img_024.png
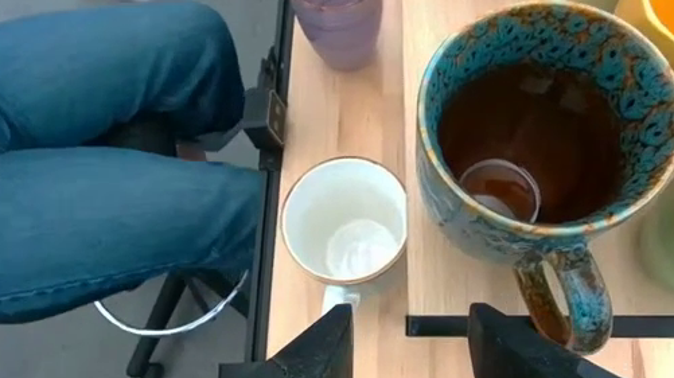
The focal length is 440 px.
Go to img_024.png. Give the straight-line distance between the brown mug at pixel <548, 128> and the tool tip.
roughly 16.2 centimetres

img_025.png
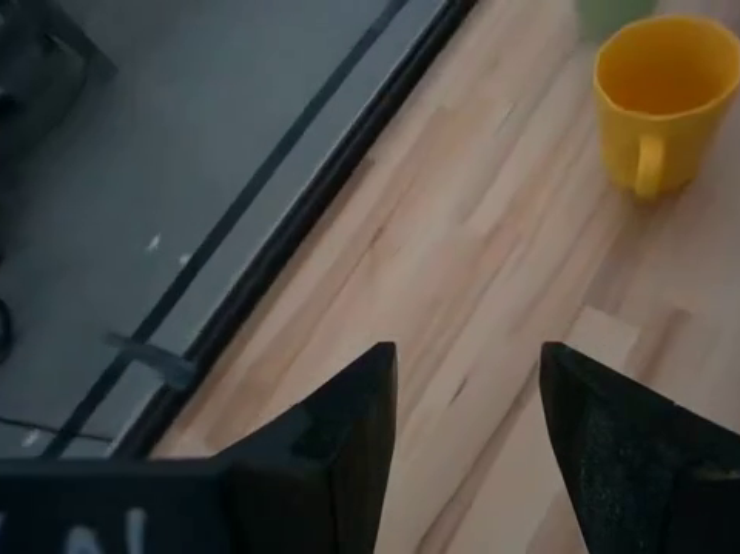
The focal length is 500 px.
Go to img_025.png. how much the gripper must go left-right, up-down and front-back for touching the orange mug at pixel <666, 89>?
right: 16.1 centimetres, then up: 6.4 centimetres, then forward: 29.2 centimetres

